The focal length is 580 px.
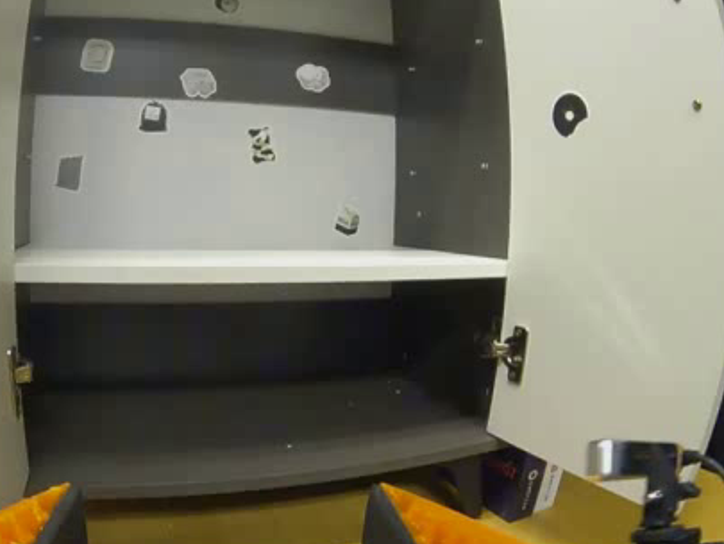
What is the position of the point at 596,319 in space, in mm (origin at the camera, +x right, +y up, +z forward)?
(193, -45, 437)

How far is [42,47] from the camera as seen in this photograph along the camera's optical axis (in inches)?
20.61

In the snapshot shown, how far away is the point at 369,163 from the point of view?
2.434 feet

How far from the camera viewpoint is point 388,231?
2.519ft

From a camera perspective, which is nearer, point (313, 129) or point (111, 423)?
point (111, 423)

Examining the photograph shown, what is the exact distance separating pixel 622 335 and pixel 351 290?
393mm

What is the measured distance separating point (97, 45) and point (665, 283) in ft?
2.060

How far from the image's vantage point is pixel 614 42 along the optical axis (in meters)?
0.395

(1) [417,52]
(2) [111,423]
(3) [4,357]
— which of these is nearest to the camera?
(3) [4,357]

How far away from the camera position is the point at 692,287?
1.160 feet

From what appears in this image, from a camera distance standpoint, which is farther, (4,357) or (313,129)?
(313,129)

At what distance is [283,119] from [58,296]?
0.364 m

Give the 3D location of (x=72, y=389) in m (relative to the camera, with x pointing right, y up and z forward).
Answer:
(-0.311, -0.153, 0.558)

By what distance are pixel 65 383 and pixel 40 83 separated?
396 mm

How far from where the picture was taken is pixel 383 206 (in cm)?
76.2

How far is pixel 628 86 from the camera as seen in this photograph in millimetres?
391

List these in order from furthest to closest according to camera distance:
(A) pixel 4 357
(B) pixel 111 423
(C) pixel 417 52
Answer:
(C) pixel 417 52
(B) pixel 111 423
(A) pixel 4 357

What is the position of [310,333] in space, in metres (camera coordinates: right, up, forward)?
(-0.064, -0.089, 0.721)

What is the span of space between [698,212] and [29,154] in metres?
0.629

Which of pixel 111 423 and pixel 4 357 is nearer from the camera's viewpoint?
pixel 4 357

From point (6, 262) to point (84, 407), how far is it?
0.840ft

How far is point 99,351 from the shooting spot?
605mm

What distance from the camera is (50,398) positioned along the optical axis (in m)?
0.525
